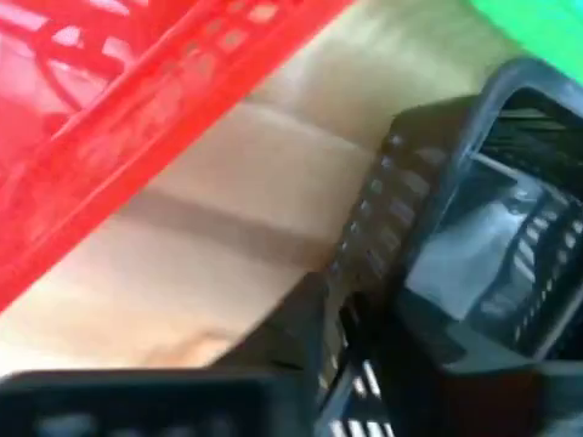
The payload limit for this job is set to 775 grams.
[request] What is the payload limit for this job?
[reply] The payload limit is 775 grams.
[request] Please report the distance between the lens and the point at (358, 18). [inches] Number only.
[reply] 4.5
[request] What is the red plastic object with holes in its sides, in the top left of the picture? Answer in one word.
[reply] Basket
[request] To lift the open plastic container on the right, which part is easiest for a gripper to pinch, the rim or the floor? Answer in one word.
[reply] Rim
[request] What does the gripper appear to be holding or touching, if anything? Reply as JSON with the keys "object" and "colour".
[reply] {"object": "basket", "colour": "black"}
